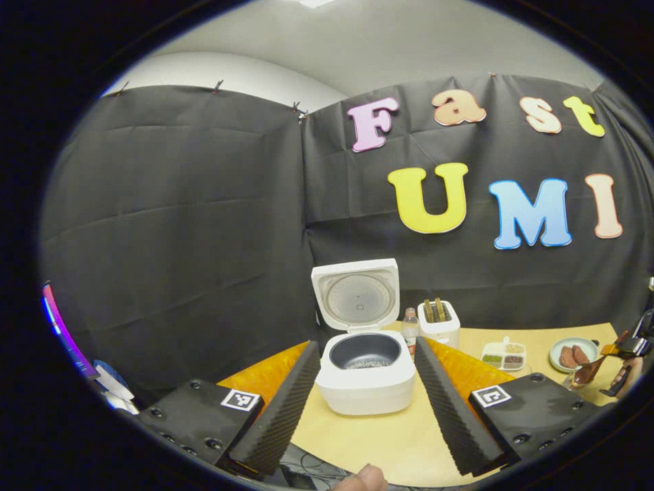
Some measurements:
**So how far away from us is the point at (340, 407) in this picture?
A) 40.2 cm
B) 62.4 cm**
A

**Determine whether the point at (477, 239) or the point at (385, 183) is closer to the camera.
A) the point at (385, 183)
B) the point at (477, 239)**
B

**Which is closer: the point at (264, 194), the point at (204, 188)?
A) the point at (264, 194)
B) the point at (204, 188)**
B

**is the camera less than 30 cm away from the point at (520, 168)
A) Yes
B) No**
B

